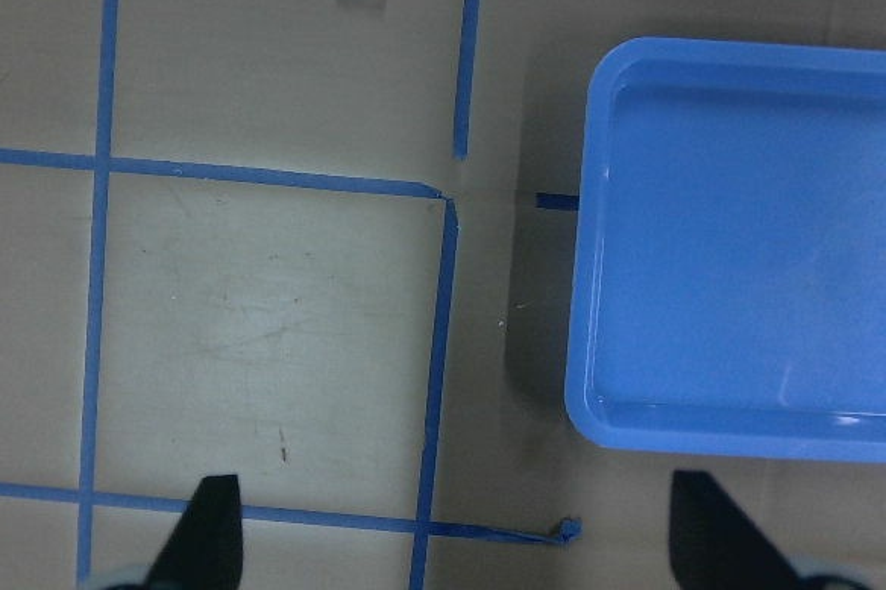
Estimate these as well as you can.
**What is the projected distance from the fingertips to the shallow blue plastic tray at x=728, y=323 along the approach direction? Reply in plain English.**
The gripper's remaining advance to be level with the shallow blue plastic tray is 27.0 cm.

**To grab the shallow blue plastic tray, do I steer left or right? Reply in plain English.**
Compared with the jaws, the shallow blue plastic tray is off to the right.

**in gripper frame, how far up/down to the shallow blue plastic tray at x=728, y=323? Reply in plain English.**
The TCP, moving up or down in the gripper frame to center on the shallow blue plastic tray at x=728, y=323, needs to go 3.1 cm down.

